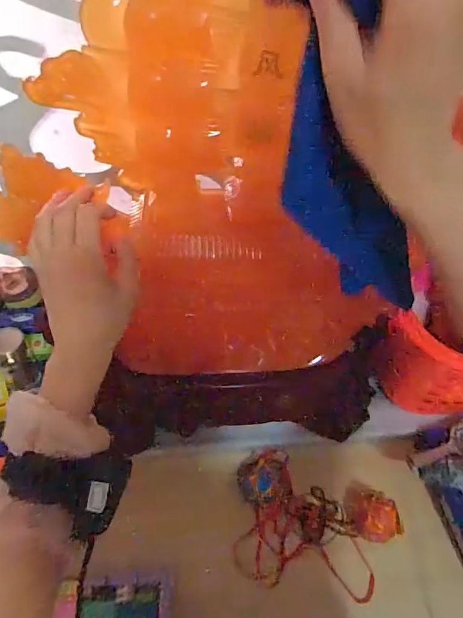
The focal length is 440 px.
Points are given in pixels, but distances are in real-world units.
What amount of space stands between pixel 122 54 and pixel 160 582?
2.035ft

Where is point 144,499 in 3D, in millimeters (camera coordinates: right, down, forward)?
(-126, 274, 643)

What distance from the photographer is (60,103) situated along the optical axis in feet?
1.243

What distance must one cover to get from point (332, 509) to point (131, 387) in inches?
14.24

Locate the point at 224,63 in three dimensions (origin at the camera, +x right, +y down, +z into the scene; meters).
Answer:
(-0.006, -0.207, 0.375)

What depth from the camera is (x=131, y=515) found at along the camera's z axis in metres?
0.636

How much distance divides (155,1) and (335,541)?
27.62 inches

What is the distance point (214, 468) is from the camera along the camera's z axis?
0.687 m

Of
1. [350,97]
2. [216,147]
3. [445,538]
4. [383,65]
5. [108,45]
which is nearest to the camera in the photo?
[383,65]

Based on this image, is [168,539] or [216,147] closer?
[216,147]

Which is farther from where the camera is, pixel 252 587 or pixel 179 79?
pixel 252 587

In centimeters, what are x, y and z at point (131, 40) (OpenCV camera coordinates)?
(-7.9, -21.3, 35.3)

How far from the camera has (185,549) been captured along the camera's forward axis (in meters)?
0.625

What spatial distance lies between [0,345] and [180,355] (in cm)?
24.4

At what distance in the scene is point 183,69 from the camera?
37.6 centimetres

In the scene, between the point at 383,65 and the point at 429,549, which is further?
the point at 429,549

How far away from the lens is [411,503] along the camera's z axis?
689 millimetres

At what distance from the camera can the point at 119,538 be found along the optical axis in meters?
0.620

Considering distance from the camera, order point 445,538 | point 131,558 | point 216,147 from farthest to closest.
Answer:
point 445,538 → point 131,558 → point 216,147

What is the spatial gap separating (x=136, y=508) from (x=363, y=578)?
13.59 inches

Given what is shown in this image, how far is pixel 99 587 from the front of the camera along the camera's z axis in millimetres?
589

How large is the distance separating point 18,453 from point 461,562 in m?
0.637

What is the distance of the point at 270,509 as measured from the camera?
68.2 cm
